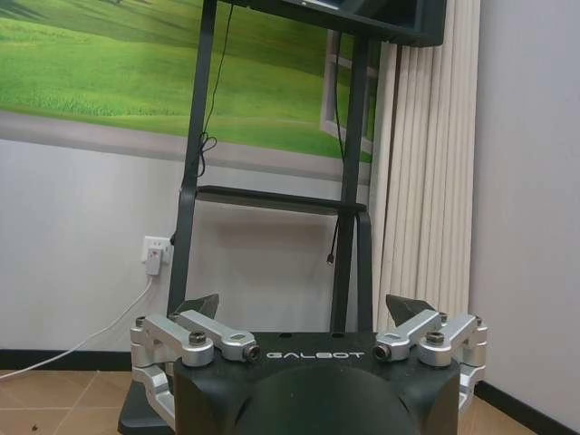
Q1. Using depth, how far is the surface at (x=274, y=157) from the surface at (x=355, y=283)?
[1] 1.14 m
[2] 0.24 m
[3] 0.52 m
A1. [3]

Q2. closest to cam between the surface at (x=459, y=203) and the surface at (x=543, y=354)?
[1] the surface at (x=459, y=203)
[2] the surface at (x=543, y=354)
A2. [2]

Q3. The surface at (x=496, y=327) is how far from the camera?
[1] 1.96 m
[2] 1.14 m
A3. [2]

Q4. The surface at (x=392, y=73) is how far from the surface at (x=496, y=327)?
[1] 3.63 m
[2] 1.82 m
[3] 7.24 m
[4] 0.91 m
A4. [4]

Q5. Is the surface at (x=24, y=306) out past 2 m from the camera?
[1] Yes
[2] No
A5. [2]

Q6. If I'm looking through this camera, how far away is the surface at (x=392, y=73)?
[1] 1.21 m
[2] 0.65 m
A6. [1]

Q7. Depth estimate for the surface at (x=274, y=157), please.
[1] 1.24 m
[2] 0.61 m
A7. [1]

